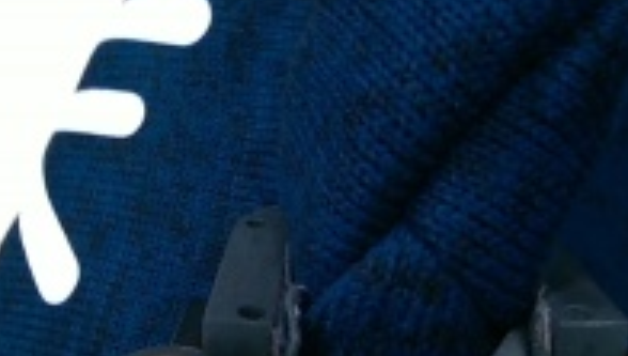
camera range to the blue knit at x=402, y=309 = 8 cm
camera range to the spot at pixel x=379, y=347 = 8 cm
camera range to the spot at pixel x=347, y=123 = 8 cm
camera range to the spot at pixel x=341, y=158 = 8 cm
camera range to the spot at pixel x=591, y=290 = 8 cm
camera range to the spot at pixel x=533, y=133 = 8 cm
